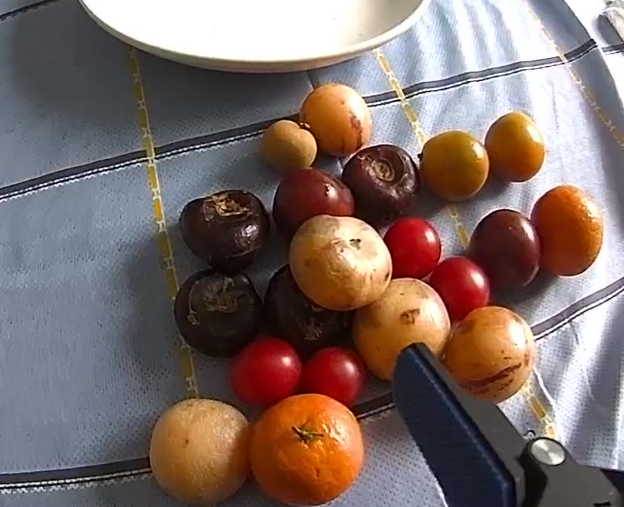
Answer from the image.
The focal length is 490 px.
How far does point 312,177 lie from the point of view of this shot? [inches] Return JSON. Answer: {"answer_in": 9.0}
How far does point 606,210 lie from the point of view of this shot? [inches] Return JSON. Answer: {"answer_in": 11.0}
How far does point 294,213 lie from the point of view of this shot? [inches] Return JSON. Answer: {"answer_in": 8.9}
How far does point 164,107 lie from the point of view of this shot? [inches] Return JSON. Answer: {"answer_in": 10.7}
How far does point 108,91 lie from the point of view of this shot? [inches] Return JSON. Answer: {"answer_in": 10.7}
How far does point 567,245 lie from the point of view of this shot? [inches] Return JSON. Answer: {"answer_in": 9.0}
